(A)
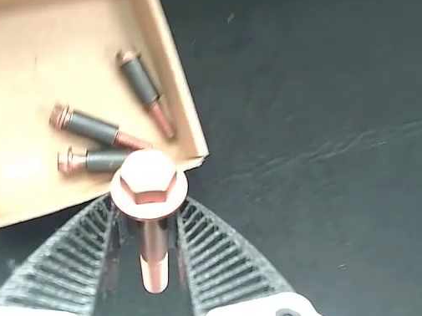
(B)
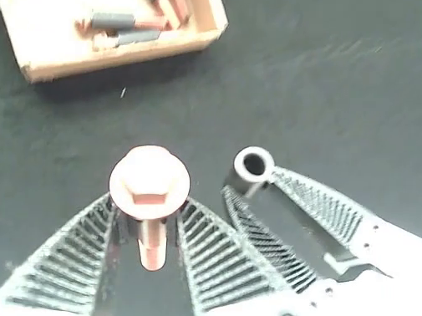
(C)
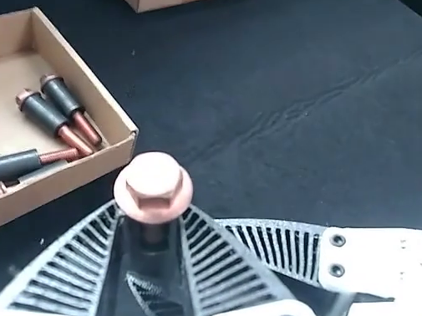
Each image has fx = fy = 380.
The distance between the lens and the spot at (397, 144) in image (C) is 0.41 metres.
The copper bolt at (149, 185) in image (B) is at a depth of 0.10 metres.
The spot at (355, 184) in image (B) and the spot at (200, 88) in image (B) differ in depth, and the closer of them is the spot at (200, 88) in image (B).
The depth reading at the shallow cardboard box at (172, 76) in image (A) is 0.27 metres.
